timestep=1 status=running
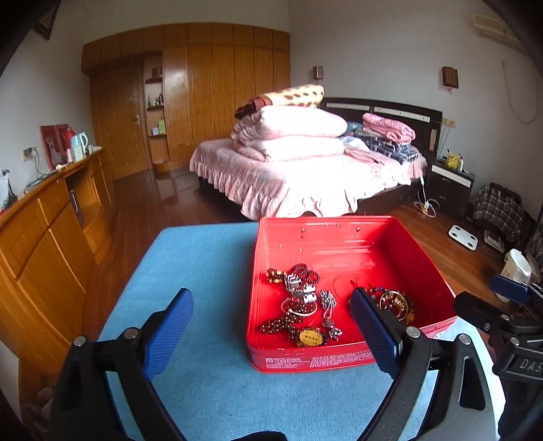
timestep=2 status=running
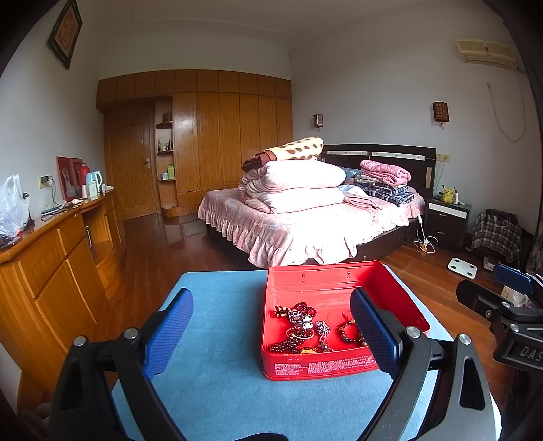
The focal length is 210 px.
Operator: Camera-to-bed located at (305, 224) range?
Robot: About 108.9cm
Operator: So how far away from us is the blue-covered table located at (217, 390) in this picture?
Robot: About 21.9cm
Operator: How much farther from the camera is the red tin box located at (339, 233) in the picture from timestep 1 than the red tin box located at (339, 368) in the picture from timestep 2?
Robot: 13.3cm
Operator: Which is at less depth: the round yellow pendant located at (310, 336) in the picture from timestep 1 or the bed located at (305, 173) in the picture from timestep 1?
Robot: The round yellow pendant
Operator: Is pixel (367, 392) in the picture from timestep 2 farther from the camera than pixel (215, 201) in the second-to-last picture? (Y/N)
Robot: N
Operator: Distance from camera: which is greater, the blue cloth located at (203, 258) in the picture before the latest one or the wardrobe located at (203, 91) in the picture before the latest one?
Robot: The wardrobe
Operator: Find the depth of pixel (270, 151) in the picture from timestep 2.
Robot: About 118.4cm
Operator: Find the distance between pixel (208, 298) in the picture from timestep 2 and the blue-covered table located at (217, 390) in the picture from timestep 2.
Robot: About 23.1cm
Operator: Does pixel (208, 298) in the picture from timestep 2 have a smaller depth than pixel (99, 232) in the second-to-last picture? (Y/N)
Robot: Y
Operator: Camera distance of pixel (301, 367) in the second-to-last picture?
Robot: About 17.7cm
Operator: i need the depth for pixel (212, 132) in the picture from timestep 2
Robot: About 308.1cm
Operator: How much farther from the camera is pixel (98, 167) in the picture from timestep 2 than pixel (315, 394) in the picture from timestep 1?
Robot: 228.5cm
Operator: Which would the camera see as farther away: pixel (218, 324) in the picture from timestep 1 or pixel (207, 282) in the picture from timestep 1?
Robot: Pixel (207, 282) in the picture from timestep 1
